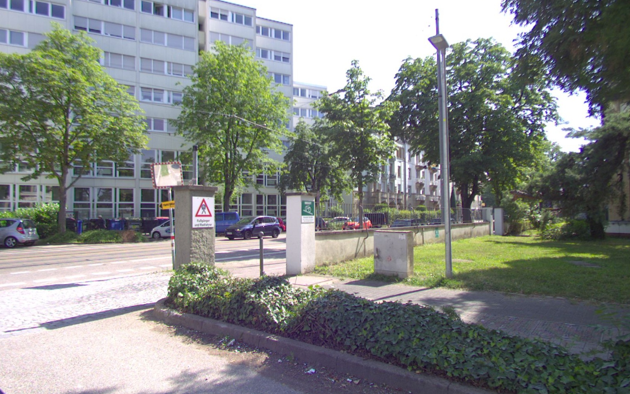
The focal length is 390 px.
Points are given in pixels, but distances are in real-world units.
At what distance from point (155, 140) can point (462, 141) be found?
27711mm

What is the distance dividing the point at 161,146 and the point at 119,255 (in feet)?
78.0

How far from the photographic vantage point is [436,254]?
12.3 meters

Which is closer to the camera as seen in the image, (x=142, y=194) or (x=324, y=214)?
(x=324, y=214)

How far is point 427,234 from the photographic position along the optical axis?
15.4m

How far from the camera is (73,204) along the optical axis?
3401cm

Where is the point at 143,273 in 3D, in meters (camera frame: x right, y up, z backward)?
(-4.98, -2.14, -11.11)

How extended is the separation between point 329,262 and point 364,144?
1058cm

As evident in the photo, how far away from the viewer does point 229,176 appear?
121 feet

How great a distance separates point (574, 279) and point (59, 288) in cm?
1074

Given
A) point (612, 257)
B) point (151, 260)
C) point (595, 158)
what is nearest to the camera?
point (612, 257)

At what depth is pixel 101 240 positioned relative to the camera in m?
23.0

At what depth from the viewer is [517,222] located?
26095 mm

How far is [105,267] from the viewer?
482 inches

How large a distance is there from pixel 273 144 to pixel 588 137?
2247 cm

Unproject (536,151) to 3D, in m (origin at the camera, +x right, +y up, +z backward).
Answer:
(18.56, 3.72, -33.23)

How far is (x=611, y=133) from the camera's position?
15.5 meters

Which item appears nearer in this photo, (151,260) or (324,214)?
(324,214)

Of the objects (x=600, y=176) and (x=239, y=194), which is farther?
(x=239, y=194)

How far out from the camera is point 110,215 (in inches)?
1390

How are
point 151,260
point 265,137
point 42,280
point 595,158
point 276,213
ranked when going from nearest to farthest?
point 42,280 < point 151,260 < point 595,158 < point 265,137 < point 276,213

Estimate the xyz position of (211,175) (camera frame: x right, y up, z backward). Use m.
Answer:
(-10.15, 2.05, -37.95)

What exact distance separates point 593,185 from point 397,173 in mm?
59349
